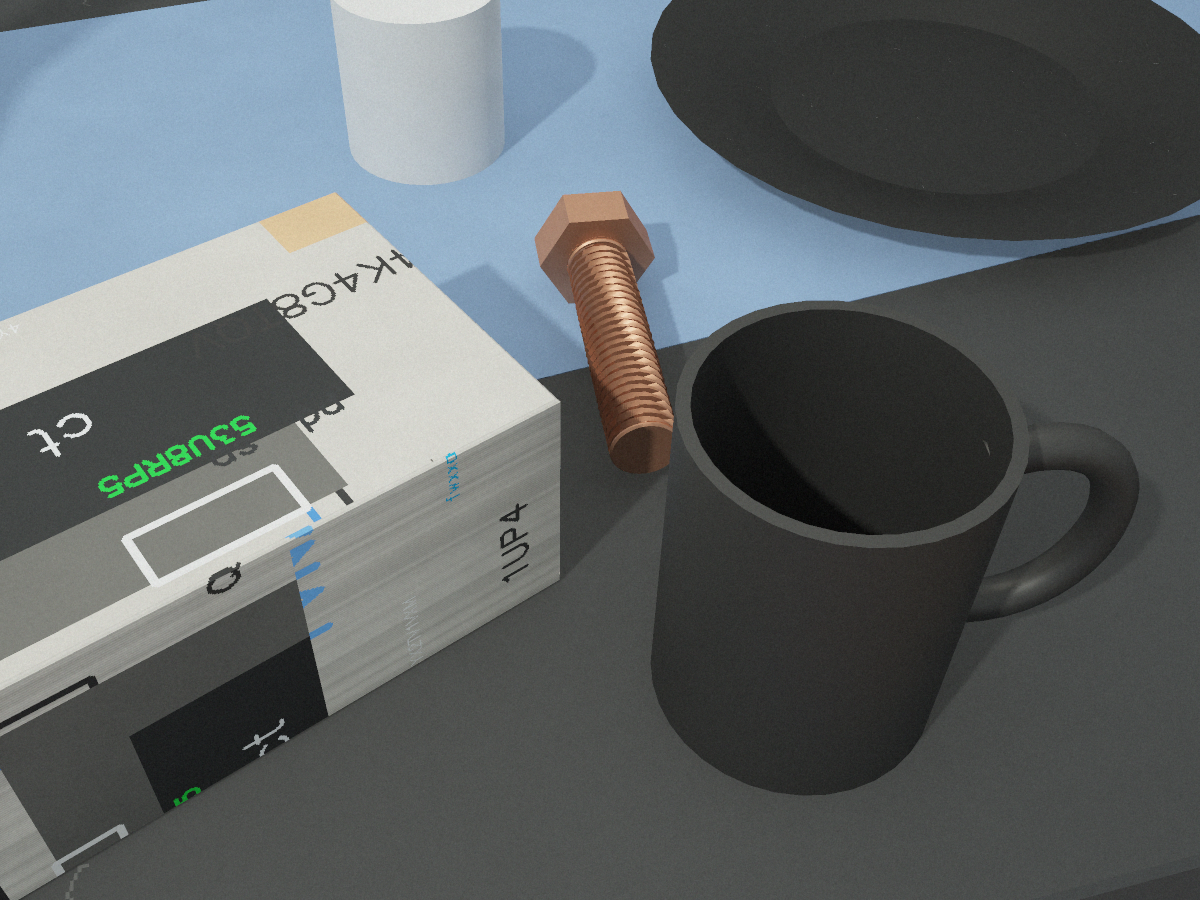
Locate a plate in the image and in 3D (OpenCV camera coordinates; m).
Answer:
(947, 108), at (0.132, -0.129, 0.484)

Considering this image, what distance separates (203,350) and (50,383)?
0.108 ft

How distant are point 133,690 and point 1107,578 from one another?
239 millimetres

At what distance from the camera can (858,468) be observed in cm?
30.0

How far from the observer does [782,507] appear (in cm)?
31.5

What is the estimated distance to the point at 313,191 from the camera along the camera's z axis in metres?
0.443

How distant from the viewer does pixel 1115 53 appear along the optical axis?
503 mm

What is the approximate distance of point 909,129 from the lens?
18.61 inches

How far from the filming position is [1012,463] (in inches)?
9.43

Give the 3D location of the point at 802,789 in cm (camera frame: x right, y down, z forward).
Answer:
(4.5, 7.6, 28.5)

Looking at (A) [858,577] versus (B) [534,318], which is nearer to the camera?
(A) [858,577]

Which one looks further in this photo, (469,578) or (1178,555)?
(1178,555)

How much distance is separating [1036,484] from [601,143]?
206 millimetres

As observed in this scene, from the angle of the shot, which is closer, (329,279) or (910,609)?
(910,609)

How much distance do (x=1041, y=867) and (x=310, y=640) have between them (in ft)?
0.544

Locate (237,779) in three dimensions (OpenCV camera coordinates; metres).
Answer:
(-0.081, 0.074, 0.286)

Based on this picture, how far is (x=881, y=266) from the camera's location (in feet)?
1.383

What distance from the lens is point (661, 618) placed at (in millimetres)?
285
